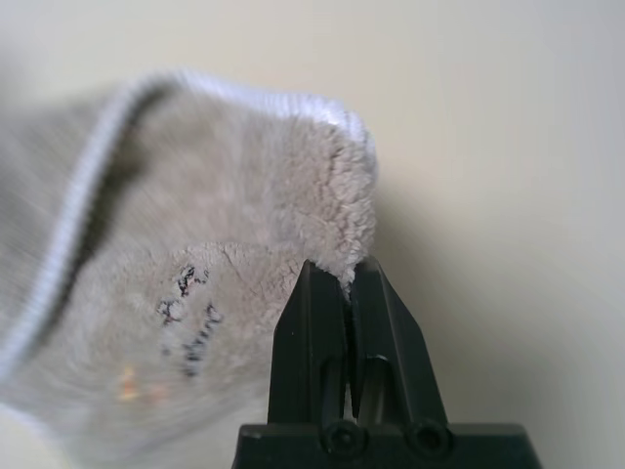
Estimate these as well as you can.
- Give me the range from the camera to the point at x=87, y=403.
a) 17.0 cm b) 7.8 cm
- a
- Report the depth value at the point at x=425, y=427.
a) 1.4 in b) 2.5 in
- b
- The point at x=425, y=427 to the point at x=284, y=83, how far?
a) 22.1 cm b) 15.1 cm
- a
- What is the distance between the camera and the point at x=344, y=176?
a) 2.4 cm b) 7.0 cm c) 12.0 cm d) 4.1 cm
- c
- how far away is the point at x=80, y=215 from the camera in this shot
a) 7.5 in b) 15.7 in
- a
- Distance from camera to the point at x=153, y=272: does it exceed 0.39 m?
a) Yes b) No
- b
